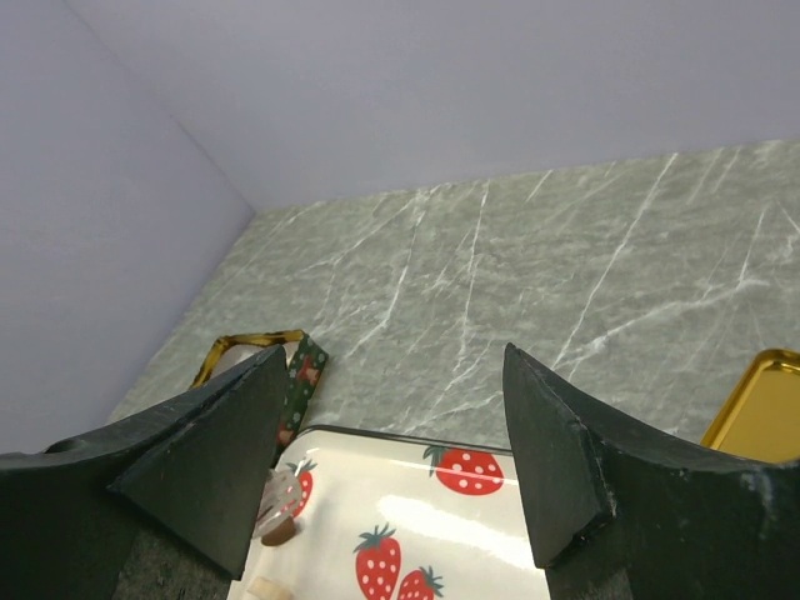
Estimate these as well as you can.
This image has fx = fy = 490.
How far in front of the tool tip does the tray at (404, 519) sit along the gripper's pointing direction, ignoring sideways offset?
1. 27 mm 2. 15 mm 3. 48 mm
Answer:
3.
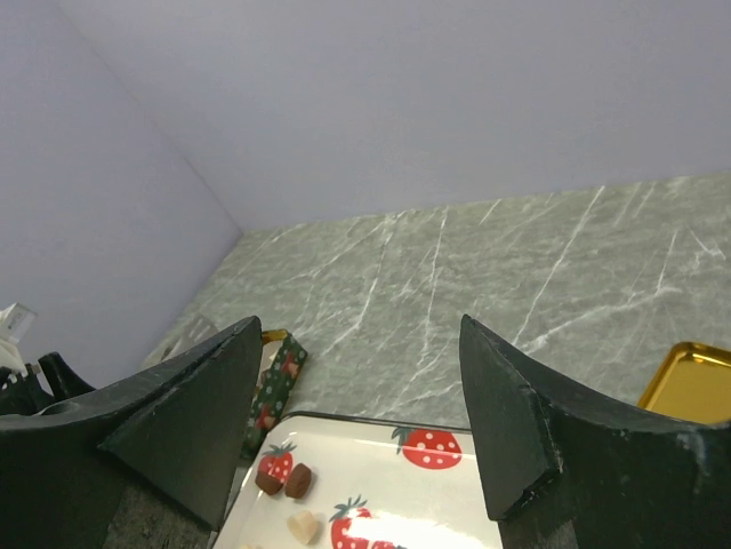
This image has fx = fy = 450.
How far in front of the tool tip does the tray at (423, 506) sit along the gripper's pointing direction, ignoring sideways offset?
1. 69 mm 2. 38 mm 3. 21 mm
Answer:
3.
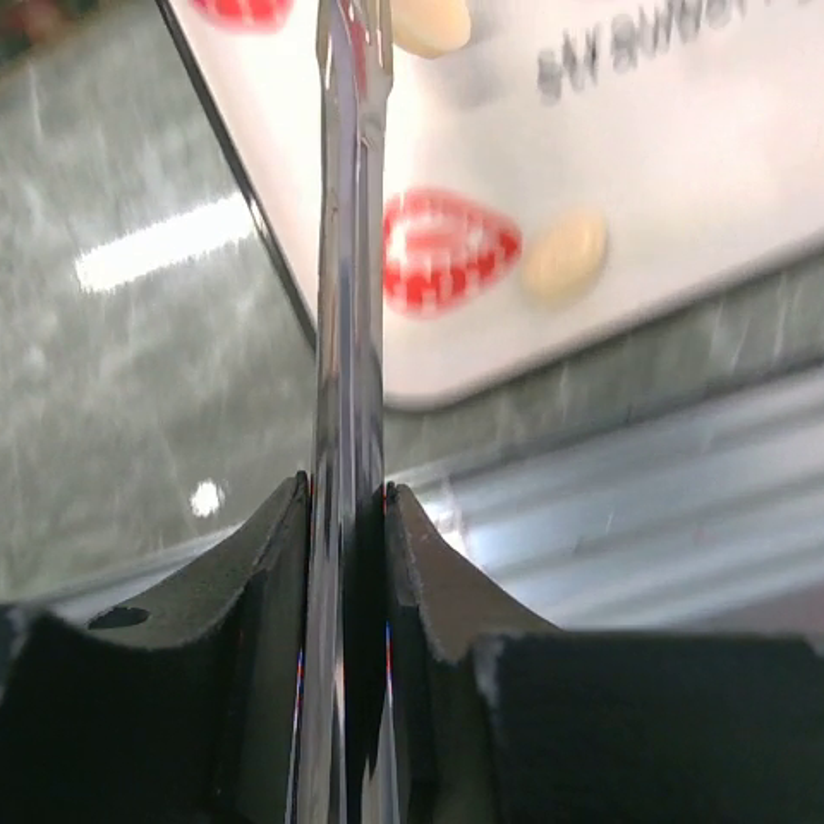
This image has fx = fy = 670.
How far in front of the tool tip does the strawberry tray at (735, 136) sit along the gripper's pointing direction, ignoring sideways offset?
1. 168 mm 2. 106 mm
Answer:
1.
